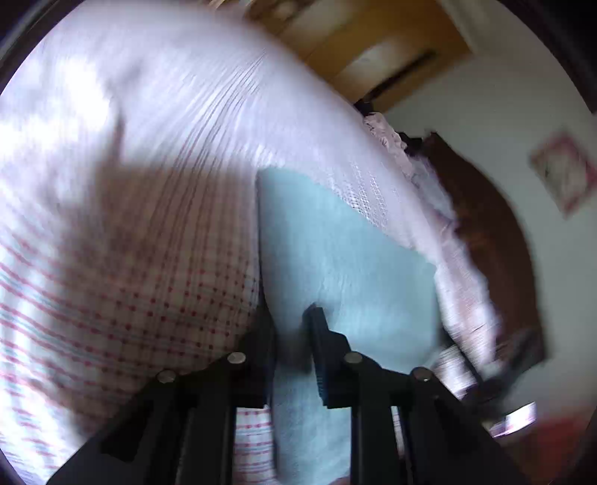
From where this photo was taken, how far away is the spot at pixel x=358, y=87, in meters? 2.401 meters from the camera.
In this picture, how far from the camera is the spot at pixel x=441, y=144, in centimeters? Roughly 182.2 centimeters.
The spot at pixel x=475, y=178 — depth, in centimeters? Maybe 140.7 centimeters.
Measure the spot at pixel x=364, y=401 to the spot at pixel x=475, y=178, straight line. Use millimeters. ~2158 millimeters
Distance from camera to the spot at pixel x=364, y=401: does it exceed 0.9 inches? yes
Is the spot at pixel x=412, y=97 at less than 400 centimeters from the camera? yes
